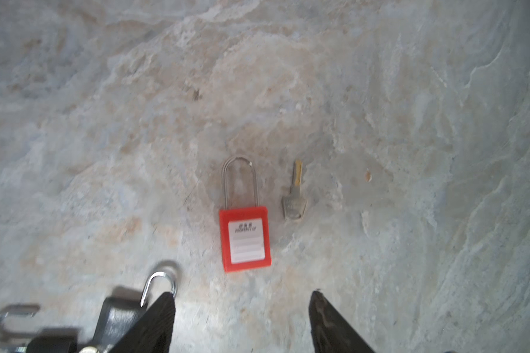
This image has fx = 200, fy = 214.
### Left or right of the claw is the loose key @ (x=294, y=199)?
Right.

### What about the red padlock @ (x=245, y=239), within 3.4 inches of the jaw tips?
Yes.

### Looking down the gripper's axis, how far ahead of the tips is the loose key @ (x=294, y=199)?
9.8 centimetres.

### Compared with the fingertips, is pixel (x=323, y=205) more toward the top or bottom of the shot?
Top.

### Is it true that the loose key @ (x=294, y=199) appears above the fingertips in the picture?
Yes.

